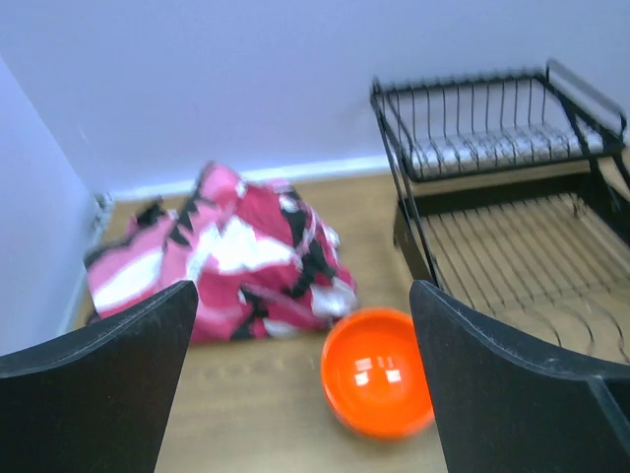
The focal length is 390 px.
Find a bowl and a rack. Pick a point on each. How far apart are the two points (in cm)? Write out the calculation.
Bowl: at (372, 371), depth ≈ 36.6 cm
Rack: at (524, 238), depth ≈ 52.5 cm
Offset in the image plane ≈ 26.4 cm
Depth offset = 52.5 − 36.6 = 15.9 cm
Straight-line distance = √(offset in the image plane² + depth offset²) = √(26.4² + 15.9²) = 30.8 cm
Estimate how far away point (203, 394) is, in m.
0.405
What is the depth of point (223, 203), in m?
0.441
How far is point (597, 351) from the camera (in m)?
0.413
